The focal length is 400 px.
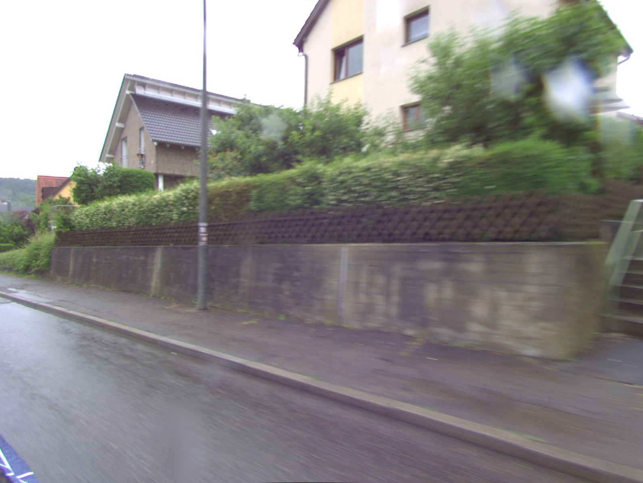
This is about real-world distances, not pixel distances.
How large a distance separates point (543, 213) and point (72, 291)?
13.6 m

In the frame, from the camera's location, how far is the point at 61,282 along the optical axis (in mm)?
14346

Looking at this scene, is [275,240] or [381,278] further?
[275,240]

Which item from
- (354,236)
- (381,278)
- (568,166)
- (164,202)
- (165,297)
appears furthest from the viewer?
(164,202)

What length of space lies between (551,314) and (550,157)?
5.82 ft

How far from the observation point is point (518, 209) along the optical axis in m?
4.92

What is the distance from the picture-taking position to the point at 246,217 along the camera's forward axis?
8396 mm

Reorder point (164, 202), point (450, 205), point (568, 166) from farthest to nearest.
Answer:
point (164, 202)
point (450, 205)
point (568, 166)

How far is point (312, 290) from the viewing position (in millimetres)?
6757

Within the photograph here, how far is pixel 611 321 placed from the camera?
5.49 metres

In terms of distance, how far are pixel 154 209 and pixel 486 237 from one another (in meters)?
8.62

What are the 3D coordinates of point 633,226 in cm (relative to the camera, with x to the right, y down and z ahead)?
(448, -22, 588)

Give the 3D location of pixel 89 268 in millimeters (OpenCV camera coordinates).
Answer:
(-7573, 853, 12867)

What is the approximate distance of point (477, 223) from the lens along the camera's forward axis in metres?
5.35

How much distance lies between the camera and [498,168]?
16.8 feet

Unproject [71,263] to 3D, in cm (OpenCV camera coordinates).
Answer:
(-882, 75, 1390)

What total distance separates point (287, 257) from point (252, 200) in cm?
161

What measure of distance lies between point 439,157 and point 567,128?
1637 millimetres

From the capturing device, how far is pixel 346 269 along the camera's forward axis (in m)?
6.39

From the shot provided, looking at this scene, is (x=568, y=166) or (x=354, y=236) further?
(x=354, y=236)

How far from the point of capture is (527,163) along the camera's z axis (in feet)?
16.2

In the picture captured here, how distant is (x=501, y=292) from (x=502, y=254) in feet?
1.44

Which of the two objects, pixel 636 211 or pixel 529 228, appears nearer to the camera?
pixel 529 228
